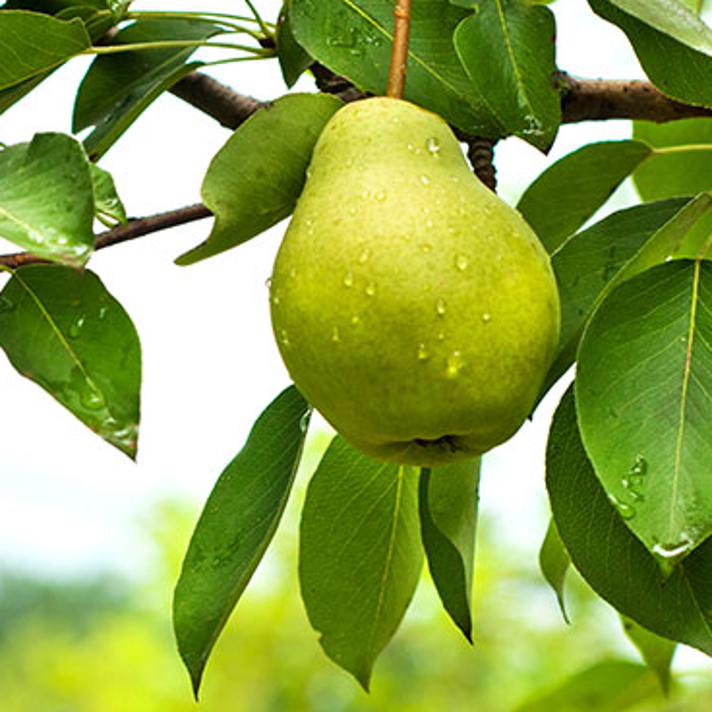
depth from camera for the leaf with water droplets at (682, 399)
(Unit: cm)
Approx. 56.2cm
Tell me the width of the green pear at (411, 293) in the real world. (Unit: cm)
Approx. 6.5cm
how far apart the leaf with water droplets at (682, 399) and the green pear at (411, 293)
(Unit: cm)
Approx. 7.1cm
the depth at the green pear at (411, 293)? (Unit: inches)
Approx. 21.6in
